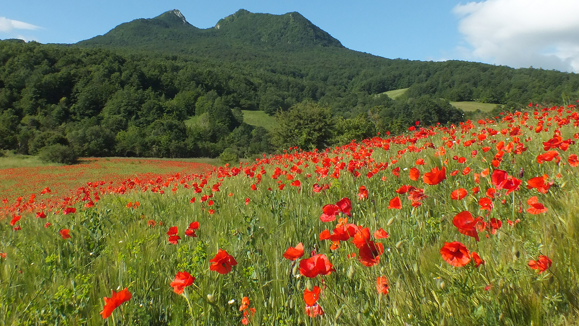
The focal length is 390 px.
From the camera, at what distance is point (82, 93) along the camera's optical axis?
79.2 meters

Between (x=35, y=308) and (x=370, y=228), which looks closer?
(x=35, y=308)

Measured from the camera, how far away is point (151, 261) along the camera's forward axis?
1.97m

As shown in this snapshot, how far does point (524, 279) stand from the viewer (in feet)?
3.65

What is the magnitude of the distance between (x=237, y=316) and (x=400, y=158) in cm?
333

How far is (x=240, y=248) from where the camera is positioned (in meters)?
2.16

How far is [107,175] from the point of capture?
3204 cm

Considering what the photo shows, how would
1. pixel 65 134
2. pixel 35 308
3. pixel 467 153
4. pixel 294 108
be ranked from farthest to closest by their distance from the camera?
pixel 65 134 → pixel 294 108 → pixel 467 153 → pixel 35 308

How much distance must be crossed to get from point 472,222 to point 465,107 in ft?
216

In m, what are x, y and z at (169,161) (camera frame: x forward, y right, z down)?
(43.93, -13.66, -0.09)

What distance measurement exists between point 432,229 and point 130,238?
174cm

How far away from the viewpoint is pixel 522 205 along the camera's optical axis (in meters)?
2.05

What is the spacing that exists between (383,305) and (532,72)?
7712cm

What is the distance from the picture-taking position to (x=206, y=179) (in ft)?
19.8

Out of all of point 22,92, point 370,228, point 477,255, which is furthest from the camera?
point 22,92

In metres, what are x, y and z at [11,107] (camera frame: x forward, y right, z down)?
(70.25, -50.77, -10.14)

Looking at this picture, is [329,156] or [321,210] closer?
[321,210]

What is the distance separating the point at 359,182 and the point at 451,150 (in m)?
1.48

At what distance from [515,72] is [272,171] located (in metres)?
84.2

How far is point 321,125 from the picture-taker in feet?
120

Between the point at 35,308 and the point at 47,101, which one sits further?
the point at 47,101

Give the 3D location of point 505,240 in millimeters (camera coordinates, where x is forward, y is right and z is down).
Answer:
(1547, 854, 308)

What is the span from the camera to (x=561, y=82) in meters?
47.0
